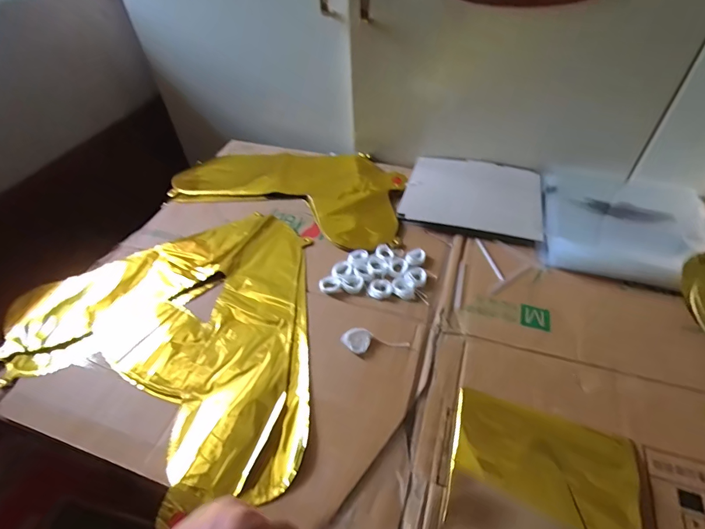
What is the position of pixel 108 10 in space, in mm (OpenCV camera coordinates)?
(-614, -640, 992)

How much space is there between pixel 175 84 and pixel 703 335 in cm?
122.3

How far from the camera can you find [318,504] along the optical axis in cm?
35.4

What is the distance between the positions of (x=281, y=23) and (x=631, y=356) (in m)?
1.410

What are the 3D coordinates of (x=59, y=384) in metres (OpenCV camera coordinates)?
(-0.341, 0.139, 0.458)

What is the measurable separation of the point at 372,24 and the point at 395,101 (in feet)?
0.442

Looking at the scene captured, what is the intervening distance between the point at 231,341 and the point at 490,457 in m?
0.301

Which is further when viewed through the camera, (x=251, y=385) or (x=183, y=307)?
(x=183, y=307)

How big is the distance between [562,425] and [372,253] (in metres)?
0.304

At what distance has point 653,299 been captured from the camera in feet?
1.632

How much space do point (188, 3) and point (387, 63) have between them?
27.41 inches

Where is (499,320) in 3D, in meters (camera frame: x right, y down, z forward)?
(0.179, 0.068, 0.479)

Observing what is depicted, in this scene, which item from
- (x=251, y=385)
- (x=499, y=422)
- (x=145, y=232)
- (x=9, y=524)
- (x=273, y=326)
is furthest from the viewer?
(x=9, y=524)

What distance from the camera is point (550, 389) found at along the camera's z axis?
1.378 ft

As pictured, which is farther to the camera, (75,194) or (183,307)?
(75,194)

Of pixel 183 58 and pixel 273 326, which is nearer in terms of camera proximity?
pixel 273 326

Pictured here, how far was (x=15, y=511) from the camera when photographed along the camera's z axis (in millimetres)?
700

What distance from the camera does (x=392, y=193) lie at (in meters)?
0.647

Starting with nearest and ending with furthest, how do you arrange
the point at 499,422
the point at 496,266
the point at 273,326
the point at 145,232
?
the point at 499,422 < the point at 273,326 < the point at 496,266 < the point at 145,232

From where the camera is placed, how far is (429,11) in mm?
622

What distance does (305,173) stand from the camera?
0.705m

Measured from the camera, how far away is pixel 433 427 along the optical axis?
0.396 metres

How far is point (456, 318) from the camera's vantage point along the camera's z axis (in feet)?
1.586
